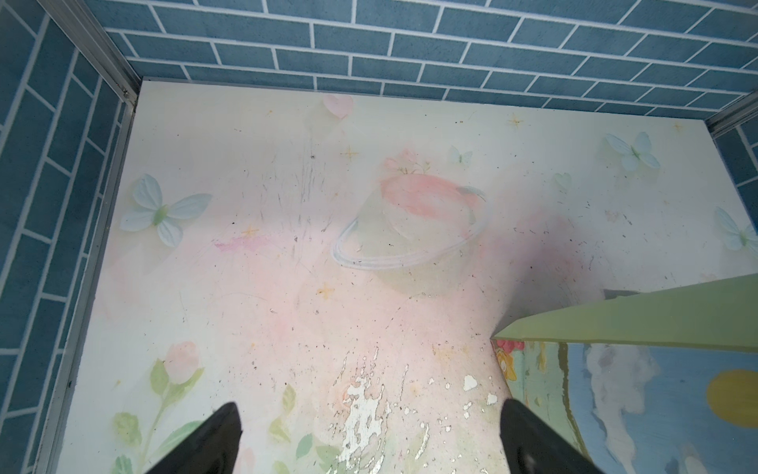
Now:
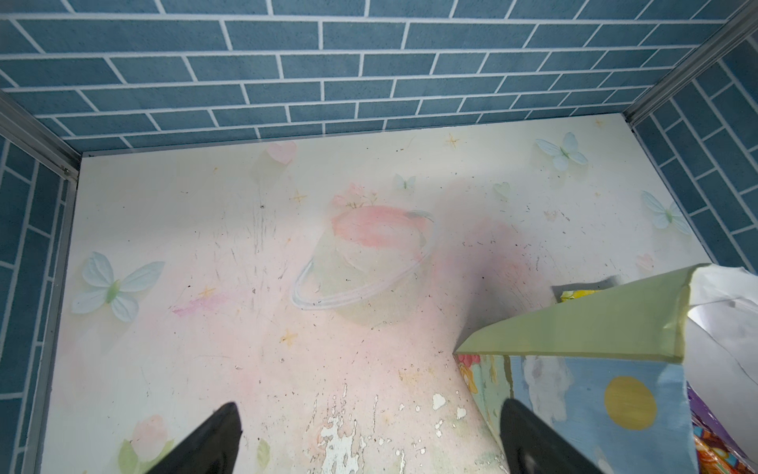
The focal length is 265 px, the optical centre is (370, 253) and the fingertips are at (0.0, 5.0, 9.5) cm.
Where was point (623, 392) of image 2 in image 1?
[738, 387]
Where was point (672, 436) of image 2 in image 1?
out of view
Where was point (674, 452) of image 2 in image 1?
out of view
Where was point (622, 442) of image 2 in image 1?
[729, 441]
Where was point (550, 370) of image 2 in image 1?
[625, 359]
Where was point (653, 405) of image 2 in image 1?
out of view
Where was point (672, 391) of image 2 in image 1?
out of view
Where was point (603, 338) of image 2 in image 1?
[708, 329]
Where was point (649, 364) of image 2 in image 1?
out of view
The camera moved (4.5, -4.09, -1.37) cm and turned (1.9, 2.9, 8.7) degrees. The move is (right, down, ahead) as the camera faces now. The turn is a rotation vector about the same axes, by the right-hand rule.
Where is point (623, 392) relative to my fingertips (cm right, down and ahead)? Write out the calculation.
In image 1: (738, 387)
Lens distortion: small
Without the rotation = (738, 387) rotated by (-1.9, -2.9, -8.7) degrees = (721, 335)
Parallax in x = 721 − 623 = 98 px
Pixels from centre = 721 − 370 = 351 px
Depth = (focal length × move right − pixels from centre × move ahead) ÷ parallax = (265 × 4.5 − 351 × (-1.37)) ÷ 98 = (1192.5 − (-480.87)) ÷ 98 = 1673.37 ÷ 98 = 17.1 cm
Right of the camera ≈ 16.5 cm
Down from the camera ≈ 8.3 cm
Offset = (right, down, depth) − fingertips = (16.5, 8.3, 17.1) − (0.0, 5.0, 9.5) = (16.5, 3.3, 7.6) cm
Between the fingers? no
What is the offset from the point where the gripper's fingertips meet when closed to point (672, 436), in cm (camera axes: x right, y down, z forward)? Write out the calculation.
In image 1: out of view, so can't triangulate
Depth ≈ 14.6 cm
Right of the camera ≈ 16.8 cm
Down from the camera ≈ 9.4 cm
Offset = (right, down, depth) − fingertips = (16.8, 9.4, 14.6) − (0.0, 5.0, 9.5) = (16.8, 4.4, 5.1) cm
Between the fingers? no
